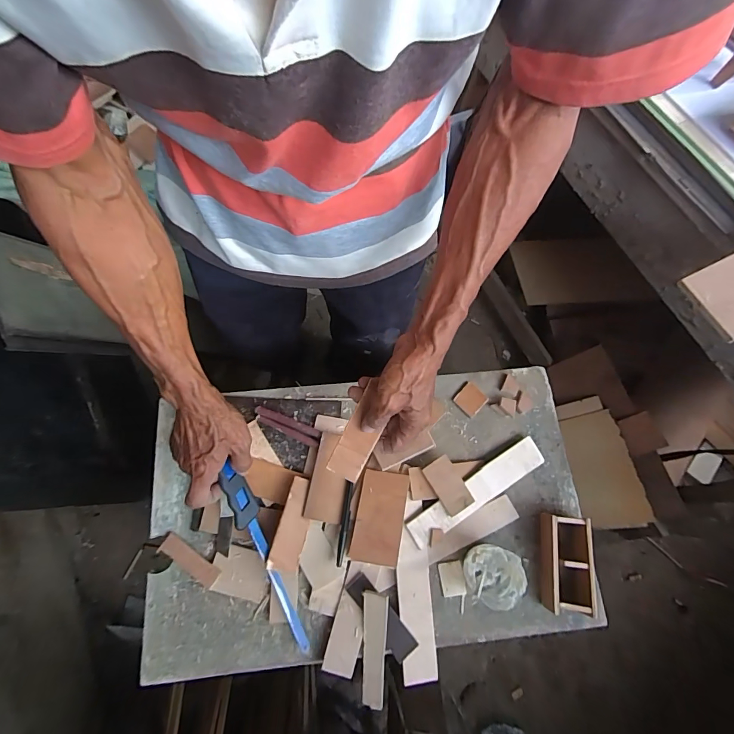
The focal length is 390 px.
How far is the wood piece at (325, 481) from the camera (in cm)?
52.0
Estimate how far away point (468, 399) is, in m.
0.578
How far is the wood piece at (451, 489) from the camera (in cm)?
52.1
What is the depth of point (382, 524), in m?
0.501
